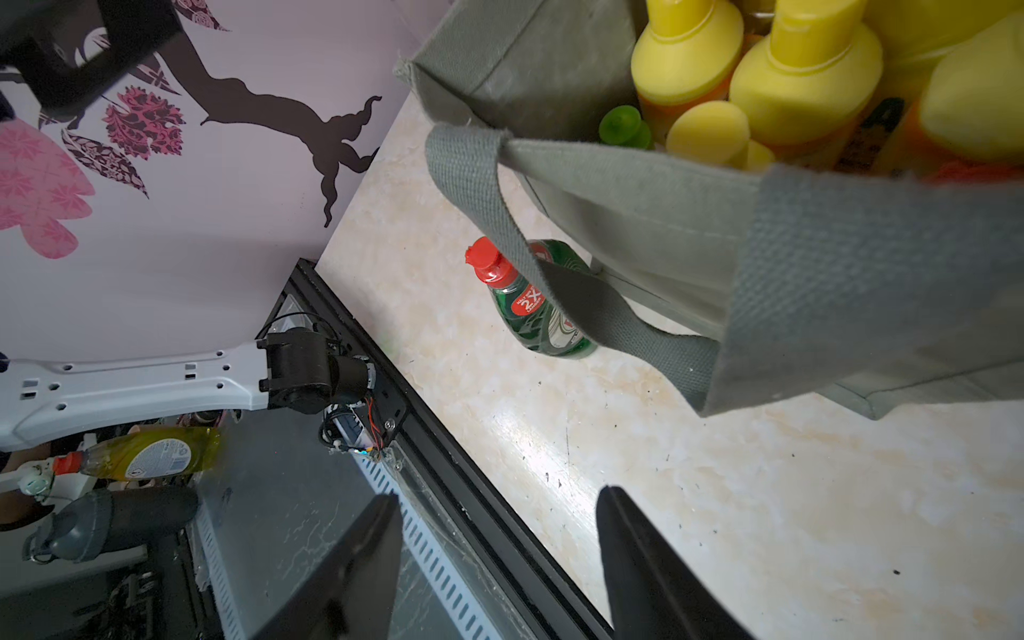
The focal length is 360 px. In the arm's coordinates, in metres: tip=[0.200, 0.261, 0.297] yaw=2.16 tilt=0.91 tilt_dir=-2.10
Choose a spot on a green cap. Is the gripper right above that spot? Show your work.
Green cap: pixel (622, 125)
Going straight down, the gripper lands at: (655, 460)
Error right in the picture ≈ 0.031 m, ignoring height (the point only appears left of the landing spot because of the viewpoint)
Error up in the picture ≈ 0.176 m
Picture right, in the arm's axes = (cos(yaw), sin(yaw)) = (cos(2.16), sin(2.16)) = (-0.556, 0.831)
Picture up, in the arm's axes = (-sin(yaw), cos(yaw)) = (-0.831, -0.556)
Move = error right · picture right + error up · picture up = 0.031 · (-0.556, 0.831) + 0.176 · (-0.831, -0.556) = (-0.163, -0.072) m
Target = tip + move = (0.200, 0.261) + (-0.163, -0.072) = (0.037, 0.189) m
Length of the move = √((-0.163)² + (-0.072)²) = 0.178 m
Lined up (within 0.02 m)? 0.178 ≥ 0.02, so no
